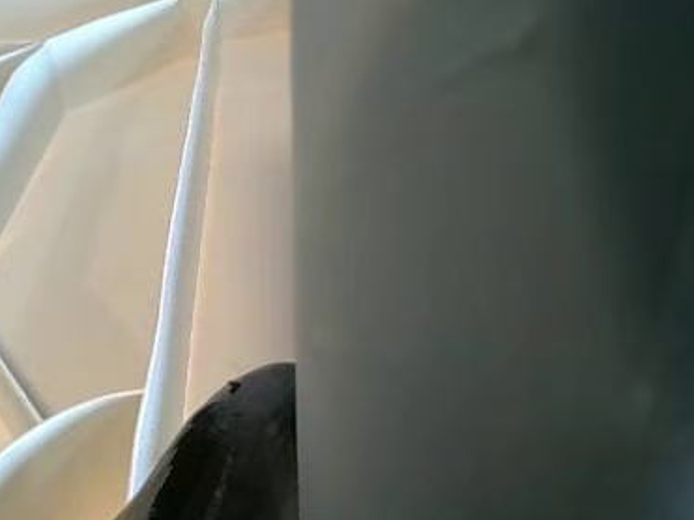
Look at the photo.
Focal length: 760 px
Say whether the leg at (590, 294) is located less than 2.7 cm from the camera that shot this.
no

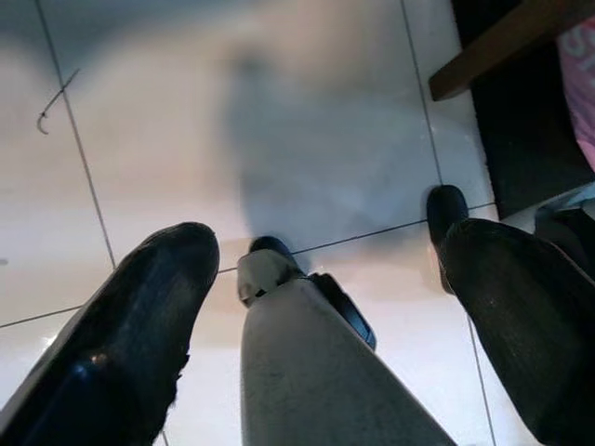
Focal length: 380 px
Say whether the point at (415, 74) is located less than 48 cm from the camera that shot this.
no

